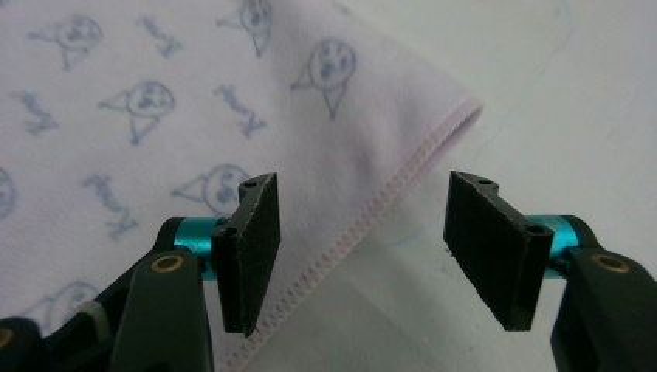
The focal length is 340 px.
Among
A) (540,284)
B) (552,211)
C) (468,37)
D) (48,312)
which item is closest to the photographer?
(540,284)

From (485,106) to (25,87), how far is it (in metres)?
0.197

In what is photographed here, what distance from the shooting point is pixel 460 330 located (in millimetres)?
110

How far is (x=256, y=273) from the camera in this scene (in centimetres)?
7.7

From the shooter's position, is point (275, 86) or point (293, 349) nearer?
point (293, 349)

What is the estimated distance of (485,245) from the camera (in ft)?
0.261

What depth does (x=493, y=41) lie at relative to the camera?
6.13 inches

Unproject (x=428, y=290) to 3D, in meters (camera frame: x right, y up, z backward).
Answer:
(0.034, -0.036, -0.115)

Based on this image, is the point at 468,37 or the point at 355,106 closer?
the point at 355,106

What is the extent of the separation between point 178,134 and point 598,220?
0.163 metres

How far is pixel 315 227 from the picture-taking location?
122 millimetres

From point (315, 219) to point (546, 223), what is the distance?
71 mm

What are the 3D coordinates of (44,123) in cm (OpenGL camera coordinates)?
(-11.3, 2.5, -13.3)

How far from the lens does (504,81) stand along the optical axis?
5.80 inches

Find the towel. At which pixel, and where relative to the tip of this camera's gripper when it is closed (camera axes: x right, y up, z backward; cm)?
(192, 93), offset (-6.7, 4.6, -3.1)

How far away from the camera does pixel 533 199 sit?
0.127m

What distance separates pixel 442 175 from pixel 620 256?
6.8 centimetres

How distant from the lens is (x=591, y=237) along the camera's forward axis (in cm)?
7.3
